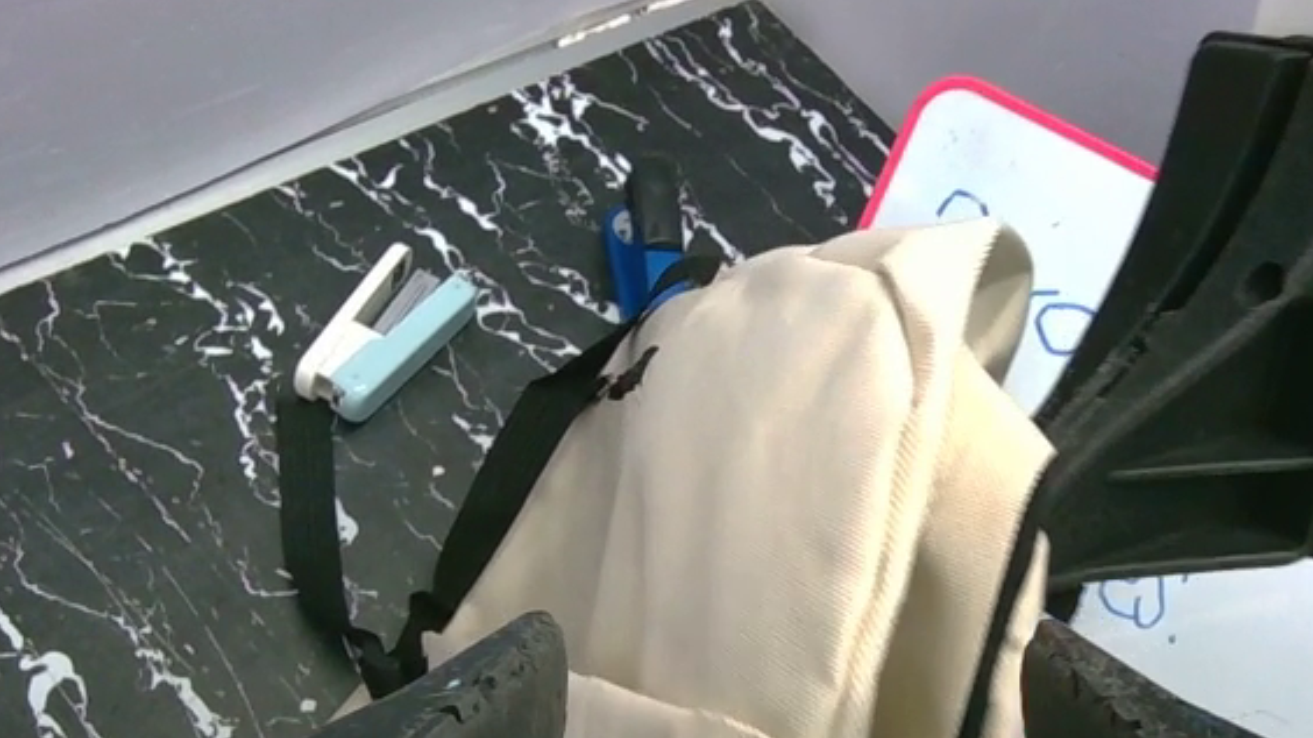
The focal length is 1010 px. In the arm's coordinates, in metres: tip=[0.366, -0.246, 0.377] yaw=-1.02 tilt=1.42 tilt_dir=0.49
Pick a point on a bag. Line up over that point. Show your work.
Bag: pixel (760, 476)
Going straight down, the gripper lands at: (755, 668)
Offset right in the picture ≈ -0.002 m
Offset up in the picture ≈ 0.033 m
Picture right, in the arm's axes = (cos(yaw), sin(yaw)) = (cos(-1.02), sin(-1.02)) = (0.523, -0.852)
Picture up, in the arm's axes = (-sin(yaw), cos(yaw)) = (0.852, 0.523)
Move = offset right · picture right + offset up · picture up = -0.002 · (0.523, -0.852) + 0.033 · (0.852, 0.523) = (0.027, 0.019) m
Goal = tip + move = (0.366, -0.246) + (0.027, 0.019) = (0.393, -0.227) m
Length of the move = √(0.027² + 0.019²) = 0.033 m
Lined up already (within 0.02 m)? 0.033 ≥ 0.02, so no
